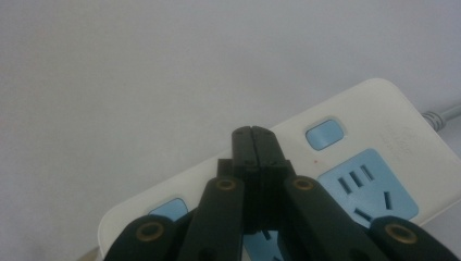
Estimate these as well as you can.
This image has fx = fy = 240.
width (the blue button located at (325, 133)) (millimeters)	12
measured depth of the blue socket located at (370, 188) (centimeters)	10.7
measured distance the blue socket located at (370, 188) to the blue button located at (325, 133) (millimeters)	32
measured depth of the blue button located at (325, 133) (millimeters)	117
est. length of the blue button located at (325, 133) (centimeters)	1.8
